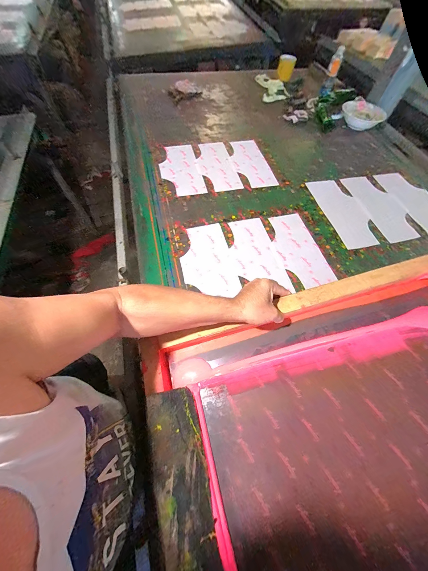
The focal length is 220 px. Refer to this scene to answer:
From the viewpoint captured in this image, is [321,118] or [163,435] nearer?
[163,435]

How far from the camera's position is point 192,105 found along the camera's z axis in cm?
105.8

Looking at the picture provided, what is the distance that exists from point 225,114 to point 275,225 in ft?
2.376

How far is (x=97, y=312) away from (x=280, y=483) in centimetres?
43.3

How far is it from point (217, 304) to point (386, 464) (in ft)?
1.338

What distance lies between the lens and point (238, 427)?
1.457 ft

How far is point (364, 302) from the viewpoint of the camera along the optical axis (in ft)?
1.717

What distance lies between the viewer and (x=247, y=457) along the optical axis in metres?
0.419

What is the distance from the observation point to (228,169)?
2.840 ft

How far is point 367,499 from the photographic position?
370 millimetres

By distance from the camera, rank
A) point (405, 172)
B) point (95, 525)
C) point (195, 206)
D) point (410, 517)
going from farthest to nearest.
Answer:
point (405, 172)
point (195, 206)
point (410, 517)
point (95, 525)

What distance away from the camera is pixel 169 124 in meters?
0.989

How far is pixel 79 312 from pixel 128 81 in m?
1.321

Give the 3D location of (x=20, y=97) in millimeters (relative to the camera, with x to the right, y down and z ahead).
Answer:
(-921, -895, 1054)

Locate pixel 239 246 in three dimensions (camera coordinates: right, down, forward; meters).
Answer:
(0.078, -0.121, 0.687)

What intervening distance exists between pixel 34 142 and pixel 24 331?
1.242 metres

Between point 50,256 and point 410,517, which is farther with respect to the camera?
point 50,256

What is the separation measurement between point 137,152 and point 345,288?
0.897m

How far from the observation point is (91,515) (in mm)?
261

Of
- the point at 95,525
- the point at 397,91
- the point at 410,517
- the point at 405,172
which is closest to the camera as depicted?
the point at 95,525

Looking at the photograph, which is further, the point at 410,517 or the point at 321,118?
the point at 321,118

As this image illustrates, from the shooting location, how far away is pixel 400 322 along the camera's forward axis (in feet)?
1.616

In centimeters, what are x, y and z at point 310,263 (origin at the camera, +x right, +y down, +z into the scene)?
(29.1, -6.6, 66.5)
